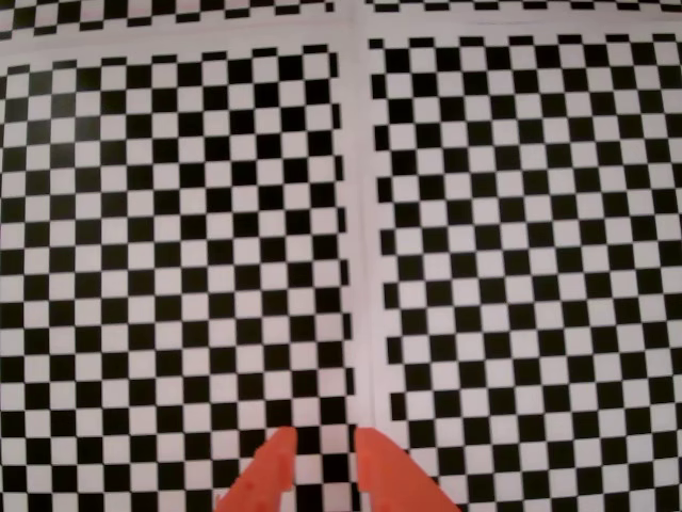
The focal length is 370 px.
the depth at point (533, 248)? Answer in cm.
About 9.2 cm
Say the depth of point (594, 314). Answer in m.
About 0.092 m
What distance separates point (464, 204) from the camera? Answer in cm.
About 9.2 cm
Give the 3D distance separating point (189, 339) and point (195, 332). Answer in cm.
About 0.2 cm
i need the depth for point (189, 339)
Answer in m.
About 0.089 m
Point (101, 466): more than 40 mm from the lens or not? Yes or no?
Yes
